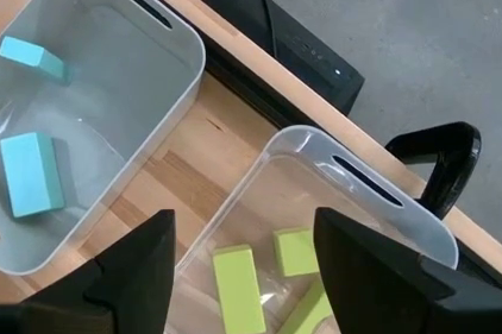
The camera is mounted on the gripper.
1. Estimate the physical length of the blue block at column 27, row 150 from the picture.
The span of the blue block at column 27, row 150 along its longest direction is 6.0 centimeters.
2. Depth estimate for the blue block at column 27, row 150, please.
Relative to the camera, the blue block at column 27, row 150 sits at a depth of 29.1 centimeters.
